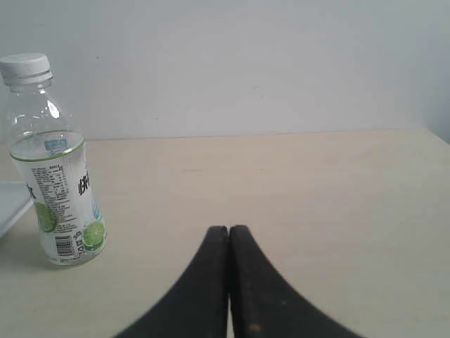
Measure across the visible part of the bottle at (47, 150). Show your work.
Real size ≈ 21.6 cm
Edges: (23, 53), (76, 264)
Apparent size = √((76 - 23)² + (264 - 53)²) = 218 px
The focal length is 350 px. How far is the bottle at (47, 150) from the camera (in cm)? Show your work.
Distance from the camera = focal length · real size / apparent size = 350 · 21.6 / 218 = 34.7 cm
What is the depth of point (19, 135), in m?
0.308
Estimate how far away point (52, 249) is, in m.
0.362
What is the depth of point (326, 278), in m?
0.350
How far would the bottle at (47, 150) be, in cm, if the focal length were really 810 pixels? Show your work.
Distance from the camera = focal length · real size / apparent size = 810 · 21.6 / 218 = 80.3 cm
